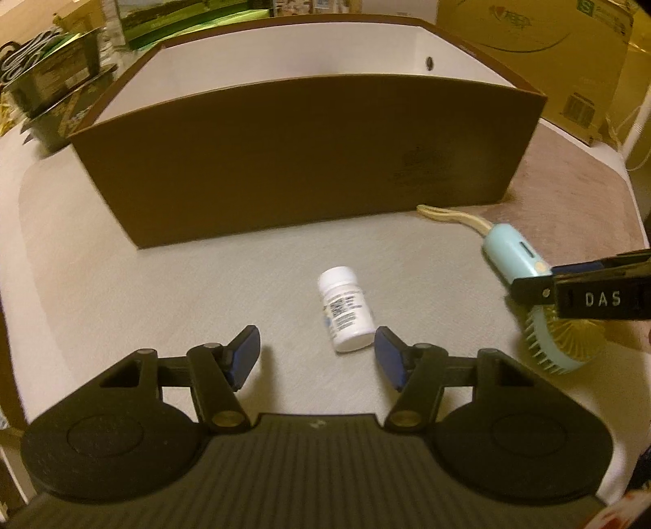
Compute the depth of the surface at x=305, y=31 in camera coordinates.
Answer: 30.1 centimeters
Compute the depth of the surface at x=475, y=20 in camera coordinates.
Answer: 33.6 centimeters
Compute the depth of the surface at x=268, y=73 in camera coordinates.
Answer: 34.4 centimeters
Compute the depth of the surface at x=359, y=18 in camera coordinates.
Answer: 29.4 centimeters
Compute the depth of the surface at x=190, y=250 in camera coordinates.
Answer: 22.6 centimeters
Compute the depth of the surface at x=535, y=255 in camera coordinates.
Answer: 17.8 centimeters
